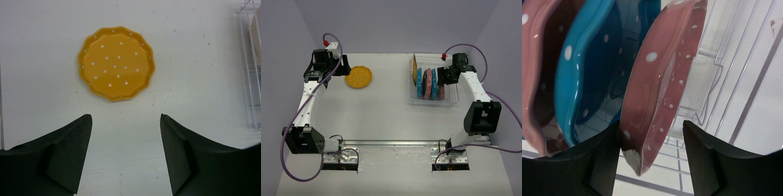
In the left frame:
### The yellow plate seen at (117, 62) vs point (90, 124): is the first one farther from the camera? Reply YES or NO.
YES.

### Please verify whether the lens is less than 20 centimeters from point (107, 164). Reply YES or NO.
NO.

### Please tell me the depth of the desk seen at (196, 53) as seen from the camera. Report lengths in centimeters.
~45.3 centimeters.

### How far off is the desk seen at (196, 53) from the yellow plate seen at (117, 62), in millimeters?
~229 millimeters.

